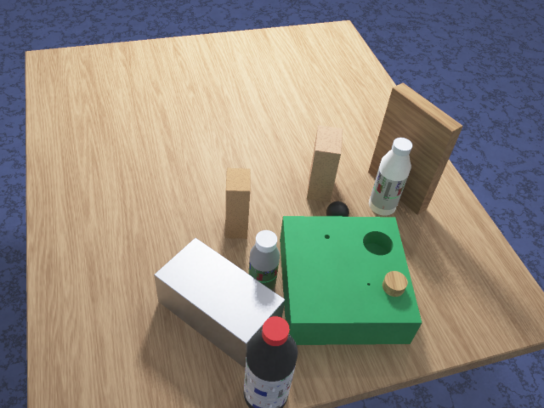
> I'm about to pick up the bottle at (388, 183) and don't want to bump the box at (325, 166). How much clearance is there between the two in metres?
0.070 m
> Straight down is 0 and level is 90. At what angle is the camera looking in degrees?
42 degrees
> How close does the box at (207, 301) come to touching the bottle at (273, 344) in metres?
0.016 m
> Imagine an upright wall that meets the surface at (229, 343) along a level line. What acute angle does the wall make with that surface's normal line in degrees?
90 degrees
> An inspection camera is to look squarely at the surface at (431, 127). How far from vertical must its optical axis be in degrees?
90 degrees
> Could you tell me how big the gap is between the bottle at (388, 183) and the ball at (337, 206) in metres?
0.052 m
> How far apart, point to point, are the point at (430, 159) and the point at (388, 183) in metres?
0.078 m
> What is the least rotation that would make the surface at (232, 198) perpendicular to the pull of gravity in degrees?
90 degrees
